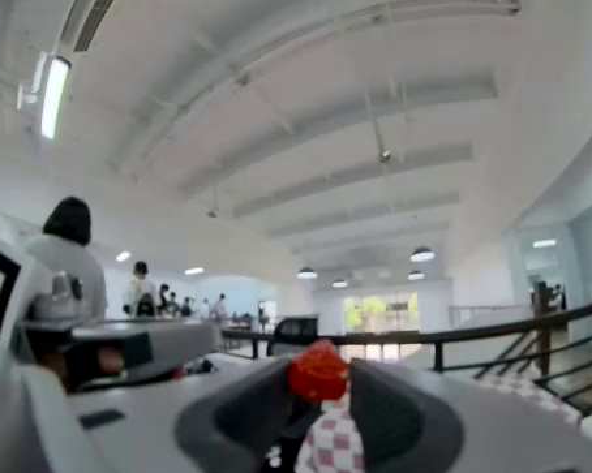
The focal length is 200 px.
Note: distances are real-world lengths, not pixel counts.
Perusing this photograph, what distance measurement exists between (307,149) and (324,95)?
1116 millimetres

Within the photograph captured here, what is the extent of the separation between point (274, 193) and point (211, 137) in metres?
2.04

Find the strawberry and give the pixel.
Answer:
(321,372)

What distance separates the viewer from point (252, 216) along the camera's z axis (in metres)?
5.82

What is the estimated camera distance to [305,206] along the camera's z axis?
17.379 ft

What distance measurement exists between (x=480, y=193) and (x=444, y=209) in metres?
1.64

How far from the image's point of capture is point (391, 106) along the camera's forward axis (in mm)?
2271

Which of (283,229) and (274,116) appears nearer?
(274,116)

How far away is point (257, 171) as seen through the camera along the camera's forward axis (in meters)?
4.02

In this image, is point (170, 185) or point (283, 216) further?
point (283, 216)

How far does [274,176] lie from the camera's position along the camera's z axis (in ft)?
13.80

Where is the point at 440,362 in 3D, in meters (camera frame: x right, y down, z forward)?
(0.874, 0.753, 0.854)

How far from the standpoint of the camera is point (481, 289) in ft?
11.35

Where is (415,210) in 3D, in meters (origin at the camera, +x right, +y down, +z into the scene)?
(3.098, -0.758, 4.632)

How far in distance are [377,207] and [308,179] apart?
2138 mm

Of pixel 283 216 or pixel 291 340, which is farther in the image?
pixel 283 216

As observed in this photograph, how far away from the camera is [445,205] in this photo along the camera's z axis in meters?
4.23

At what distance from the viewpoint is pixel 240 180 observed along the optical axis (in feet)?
14.08
